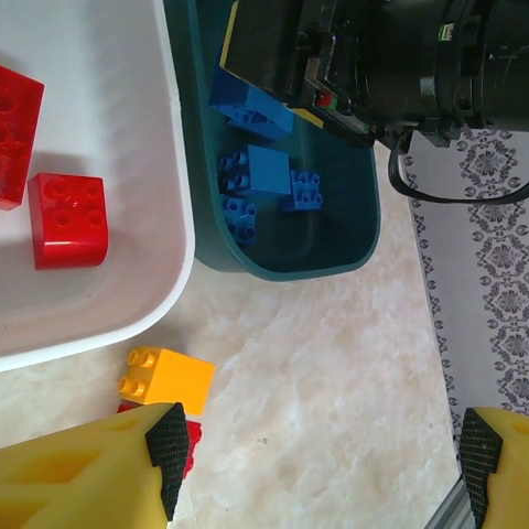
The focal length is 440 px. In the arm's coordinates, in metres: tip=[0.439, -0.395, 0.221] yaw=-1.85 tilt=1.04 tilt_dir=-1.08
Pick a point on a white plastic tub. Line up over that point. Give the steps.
White plastic tub: pixel (109, 66)
Where the gripper would land: (24, 380)
Offset right in the image ≈ 0.015 m
Offset up in the image ≈ 0.178 m
Image right, in the arm's axes = (cos(yaw), sin(yaw)) = (cos(-1.85), sin(-1.85)) = (-0.276, -0.961)
Image up, in the arm's axes = (-sin(yaw), cos(yaw)) = (0.961, -0.276)
Move = offset right × image right + offset up × image up = 0.015 × (-0.276, -0.961) + 0.178 × (0.961, -0.276) = (0.167, -0.064) m
New position = tip + move = (0.439, -0.395) + (0.167, -0.064) = (0.606, -0.459) m
Distance to move = √(0.167² + (-0.064)²) = 0.179 m
Lined up before moving (within 0.02 m)? 0.179 ≥ 0.02, so no
